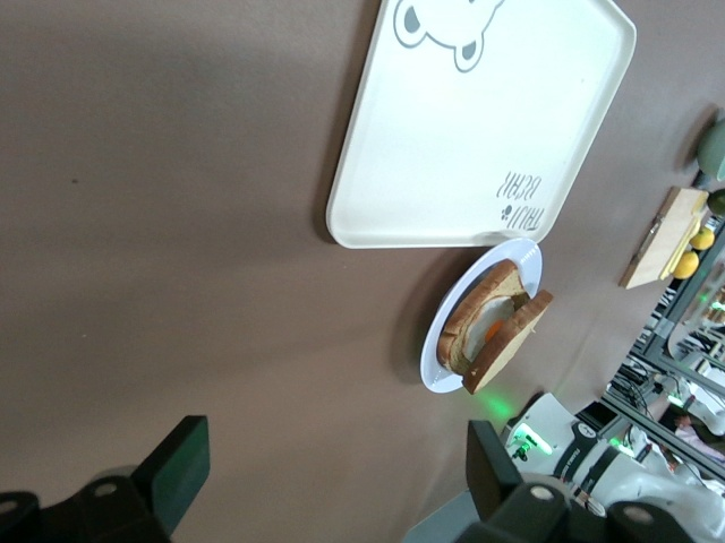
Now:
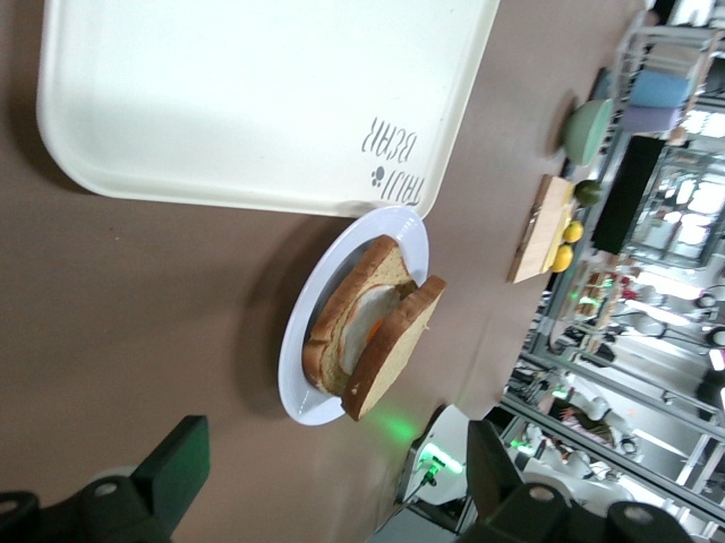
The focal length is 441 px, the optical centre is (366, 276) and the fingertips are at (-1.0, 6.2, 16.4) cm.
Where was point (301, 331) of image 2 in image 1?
[440, 326]
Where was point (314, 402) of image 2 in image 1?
[441, 376]
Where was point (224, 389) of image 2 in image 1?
[383, 360]
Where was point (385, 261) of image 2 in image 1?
[506, 280]
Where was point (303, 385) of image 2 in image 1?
[435, 363]
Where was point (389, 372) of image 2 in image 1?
[500, 362]
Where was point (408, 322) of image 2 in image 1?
[519, 329]
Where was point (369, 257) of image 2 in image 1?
[494, 275]
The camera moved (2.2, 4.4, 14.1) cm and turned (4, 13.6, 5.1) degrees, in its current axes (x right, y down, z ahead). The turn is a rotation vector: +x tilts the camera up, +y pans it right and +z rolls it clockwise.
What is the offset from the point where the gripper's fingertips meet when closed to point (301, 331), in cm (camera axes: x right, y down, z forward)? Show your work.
In image 1: (440, 326)
Lens distortion: small
Without the rotation = (440, 326) rotated by (-4, -13.6, -5.1) degrees = (340, 355)
Parallax in x = 340 - 301 = 39 px
Pixels from centre = 340 - 366 = -26 px
Depth = (focal length × move right - pixels from centre × move ahead) / parallax = (441 × 2.2 - (-26) × 14.1) / 39 = (970.2 - (-366.6)) / 39 = 1336.8 / 39 = 34.3 cm
Right of the camera = (x - centre x) × depth / focal length = (301 - 366) × 34.3 / 441 = -5.1 cm
Down from the camera = (y - centre y) × depth / focal length = (331 - 276) × 34.3 / 441 = 4.3 cm
Offset = (right, down, depth) - fingertips = (-5.1, 4.3, 34.3) - (-1.0, 6.2, 16.4) = (-4.1, -1.9, 17.9) cm
Between the fingers? no
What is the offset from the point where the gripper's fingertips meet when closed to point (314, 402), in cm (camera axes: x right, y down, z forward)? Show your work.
In image 1: (441, 376)
Lens distortion: small
Without the rotation = (441, 376) rotated by (-4, -13.6, -5.1) degrees = (346, 405)
Parallax in x = 346 - 314 = 32 px
Pixels from centre = 346 - 366 = -20 px
Depth = (focal length × move right - pixels from centre × move ahead) / parallax = (441 × 2.2 - (-20) × 14.1) / 32 = (970.2 - (-282)) / 32 = 1252.2 / 32 = 39.1 cm
Right of the camera = (x - centre x) × depth / focal length = (314 - 366) × 39.1 / 441 = -4.6 cm
Down from the camera = (y - centre y) × depth / focal length = (402 - 276) × 39.1 / 441 = 11.2 cm
Offset = (right, down, depth) - fingertips = (-4.6, 11.2, 39.1) - (-1.0, 6.2, 16.4) = (-3.6, 5.0, 22.7) cm
Between the fingers? no
